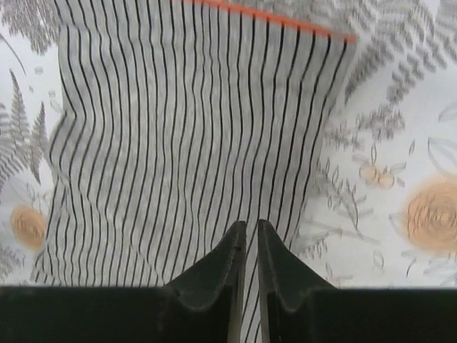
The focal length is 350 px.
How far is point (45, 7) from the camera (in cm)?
20.3
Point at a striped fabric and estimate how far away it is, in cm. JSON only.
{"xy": [199, 101], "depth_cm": 19.6}
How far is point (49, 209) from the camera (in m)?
0.259
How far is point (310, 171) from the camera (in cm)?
19.7
